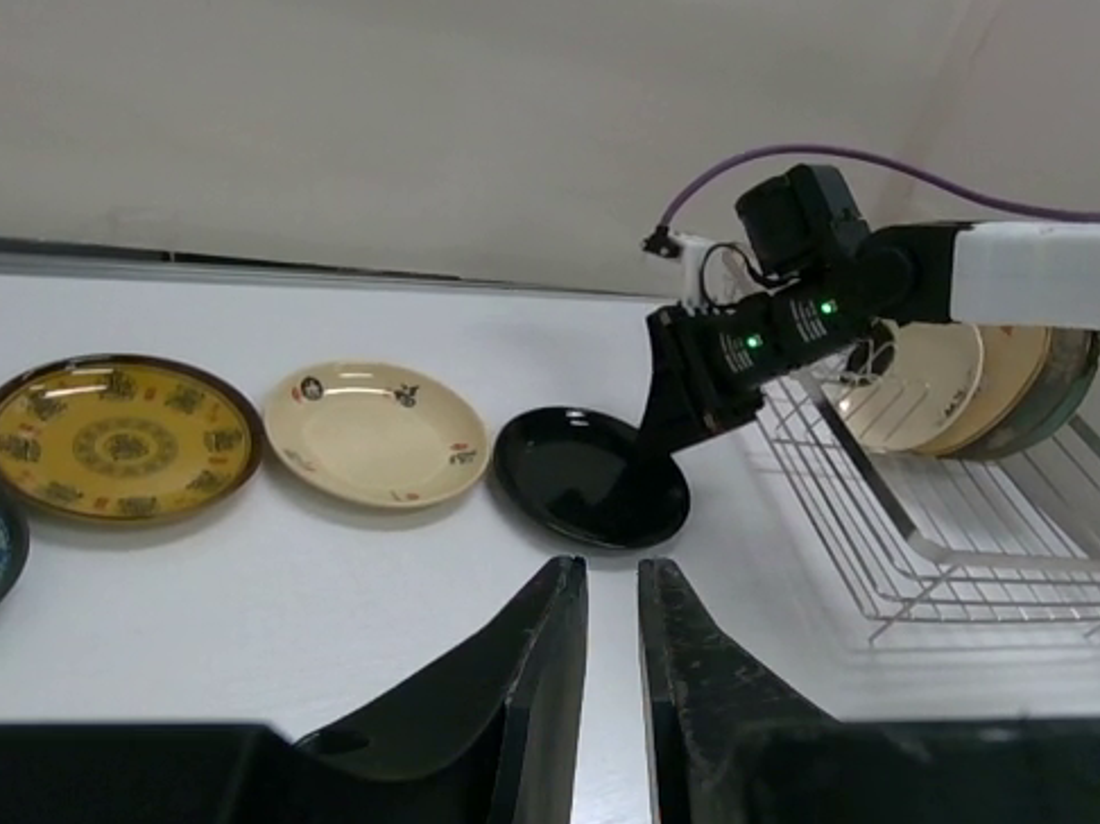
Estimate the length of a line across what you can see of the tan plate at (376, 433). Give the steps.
Physical size ≈ 14.4 cm
Edges: (270, 435), (485, 435)
Size in pixels = 485 − 270 = 215 px
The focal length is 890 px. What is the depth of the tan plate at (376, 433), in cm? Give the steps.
Distance = focal length × physical size / size in pixels = 890 × 14.4 / 215 = 59.6 cm
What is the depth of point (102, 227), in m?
0.66
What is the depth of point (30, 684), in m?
0.40
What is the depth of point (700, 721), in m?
0.08
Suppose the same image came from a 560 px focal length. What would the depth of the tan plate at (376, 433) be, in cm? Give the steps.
Distance = focal length × physical size / size in pixels = 560 × 14.4 / 215 = 37.5 cm
